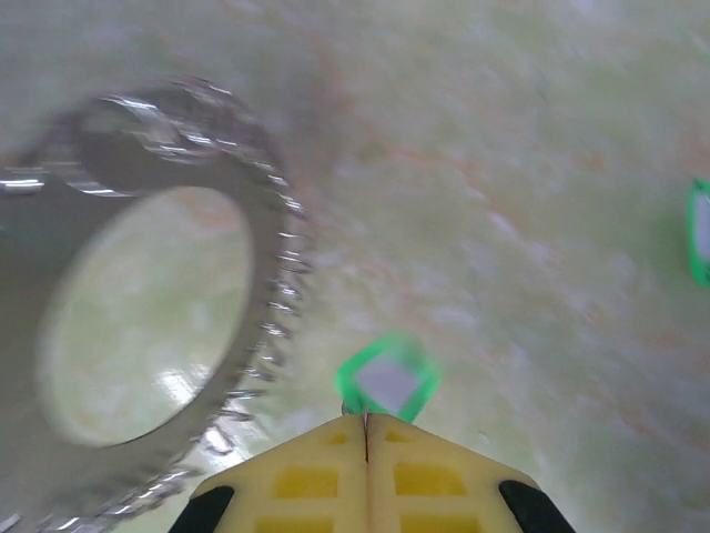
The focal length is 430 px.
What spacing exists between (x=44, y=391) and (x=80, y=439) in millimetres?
38

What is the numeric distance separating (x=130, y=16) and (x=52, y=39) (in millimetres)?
65

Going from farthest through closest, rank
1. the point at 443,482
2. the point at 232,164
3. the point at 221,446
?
the point at 232,164 → the point at 221,446 → the point at 443,482

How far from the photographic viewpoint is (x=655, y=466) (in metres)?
0.182

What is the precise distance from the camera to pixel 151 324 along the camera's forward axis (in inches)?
9.61

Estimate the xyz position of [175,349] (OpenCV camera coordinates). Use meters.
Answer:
(-0.100, 0.045, 0.237)

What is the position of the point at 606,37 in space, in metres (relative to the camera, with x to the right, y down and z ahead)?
(0.141, -0.130, 0.242)

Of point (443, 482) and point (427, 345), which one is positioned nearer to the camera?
point (443, 482)

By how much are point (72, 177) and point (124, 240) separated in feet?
0.213

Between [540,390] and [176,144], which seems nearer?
[540,390]

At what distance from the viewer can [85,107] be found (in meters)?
0.299

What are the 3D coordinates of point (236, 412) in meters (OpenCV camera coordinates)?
(-0.062, 0.075, 0.221)

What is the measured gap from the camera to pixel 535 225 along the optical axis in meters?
0.220

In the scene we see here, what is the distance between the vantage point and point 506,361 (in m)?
0.204

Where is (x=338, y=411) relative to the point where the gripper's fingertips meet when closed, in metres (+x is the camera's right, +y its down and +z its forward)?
(-0.011, 0.035, 0.120)

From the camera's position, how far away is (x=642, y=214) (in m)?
0.212

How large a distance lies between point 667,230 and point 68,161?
356mm

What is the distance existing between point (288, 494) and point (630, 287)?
0.196 m

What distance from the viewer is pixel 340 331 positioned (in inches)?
8.78

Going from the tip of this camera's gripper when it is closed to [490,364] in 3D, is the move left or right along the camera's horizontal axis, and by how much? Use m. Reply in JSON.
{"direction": "right", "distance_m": 0.062}

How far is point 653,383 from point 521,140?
0.444ft

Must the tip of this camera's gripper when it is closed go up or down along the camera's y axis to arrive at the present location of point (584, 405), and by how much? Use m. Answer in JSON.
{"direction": "down", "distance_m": 0.026}

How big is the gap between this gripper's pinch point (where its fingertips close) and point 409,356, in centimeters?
12.3

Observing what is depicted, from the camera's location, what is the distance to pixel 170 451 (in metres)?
0.222

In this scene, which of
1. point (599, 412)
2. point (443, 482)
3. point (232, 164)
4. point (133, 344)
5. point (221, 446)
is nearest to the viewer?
point (443, 482)

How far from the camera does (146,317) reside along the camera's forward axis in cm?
24.6

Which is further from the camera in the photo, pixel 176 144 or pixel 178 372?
pixel 176 144
